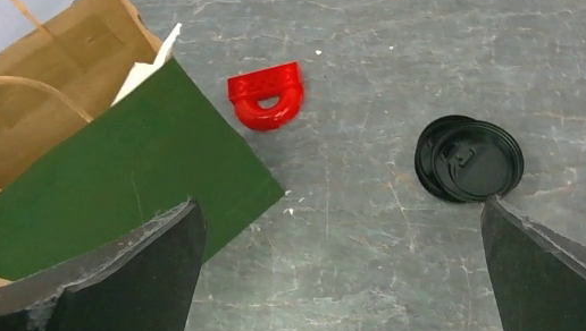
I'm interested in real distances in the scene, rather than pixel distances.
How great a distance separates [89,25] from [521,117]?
446mm

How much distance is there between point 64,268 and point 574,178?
515 millimetres

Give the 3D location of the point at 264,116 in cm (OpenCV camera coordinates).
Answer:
(-3.4, -6.2, 62.5)

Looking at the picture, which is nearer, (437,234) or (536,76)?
(437,234)

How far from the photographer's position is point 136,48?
0.46 metres

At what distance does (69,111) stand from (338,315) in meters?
0.32

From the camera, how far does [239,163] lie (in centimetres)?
48.5

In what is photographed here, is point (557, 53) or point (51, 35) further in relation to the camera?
point (557, 53)

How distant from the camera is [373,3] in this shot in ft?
2.20

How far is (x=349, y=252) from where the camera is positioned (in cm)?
52.9

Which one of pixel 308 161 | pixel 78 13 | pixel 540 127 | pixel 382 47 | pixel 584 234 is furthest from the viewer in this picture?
pixel 382 47

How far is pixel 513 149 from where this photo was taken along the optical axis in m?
0.47

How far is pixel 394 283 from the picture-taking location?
1.639 feet

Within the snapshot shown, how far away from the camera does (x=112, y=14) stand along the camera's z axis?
1.394 ft

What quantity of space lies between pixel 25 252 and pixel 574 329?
40.2 centimetres

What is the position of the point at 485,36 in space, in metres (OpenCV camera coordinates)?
(0.244, -0.163, 0.593)

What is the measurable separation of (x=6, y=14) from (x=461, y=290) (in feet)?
2.70

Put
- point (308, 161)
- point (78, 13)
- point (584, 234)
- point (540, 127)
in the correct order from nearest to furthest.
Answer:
point (78, 13), point (584, 234), point (540, 127), point (308, 161)

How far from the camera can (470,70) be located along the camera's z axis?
579 millimetres

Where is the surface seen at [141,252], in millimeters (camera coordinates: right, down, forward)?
(-32, 19, 110)

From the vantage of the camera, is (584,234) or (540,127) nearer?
(584,234)

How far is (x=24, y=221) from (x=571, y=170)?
19.78 inches

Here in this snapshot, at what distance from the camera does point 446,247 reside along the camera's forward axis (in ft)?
1.64
